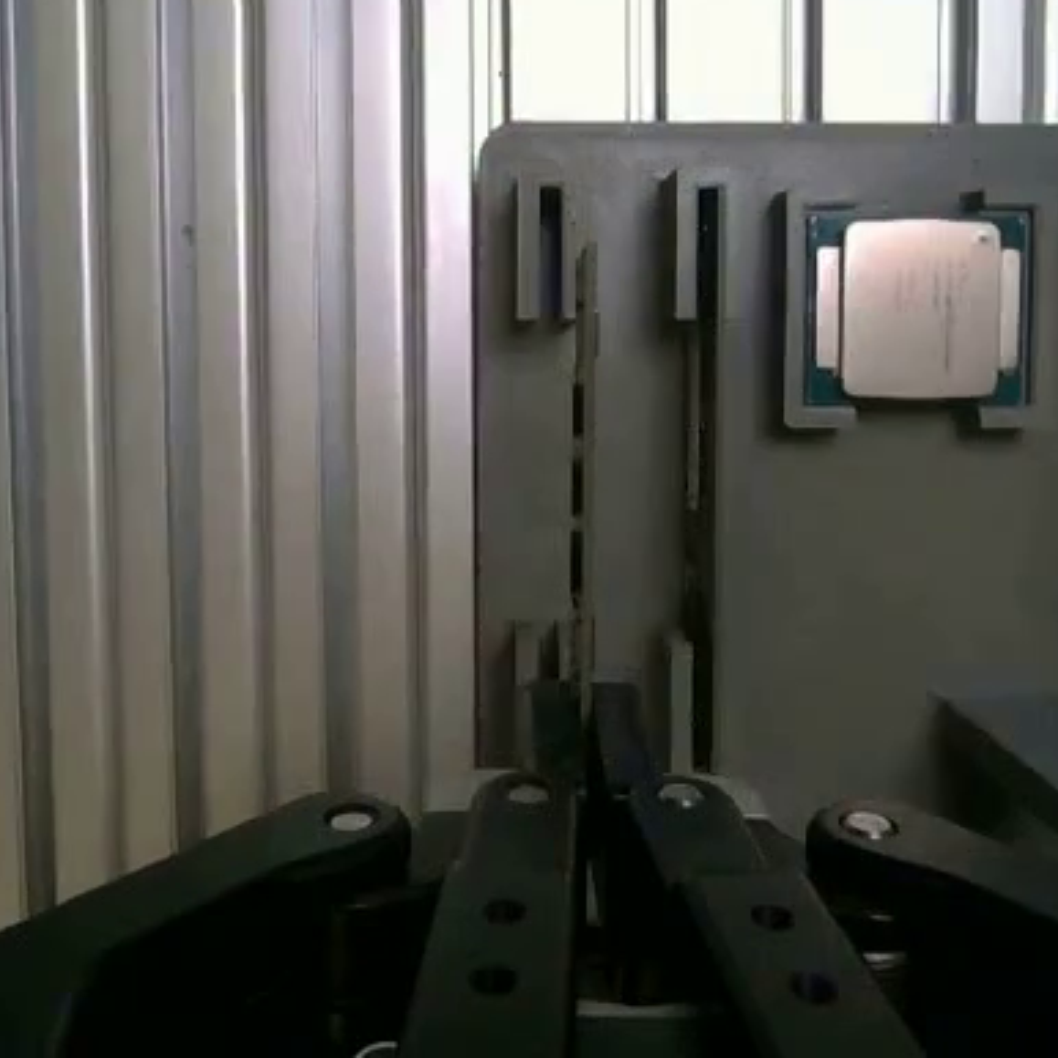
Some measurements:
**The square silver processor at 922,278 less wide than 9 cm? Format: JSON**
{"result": true}

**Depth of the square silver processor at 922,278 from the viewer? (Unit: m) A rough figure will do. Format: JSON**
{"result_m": 0.25}

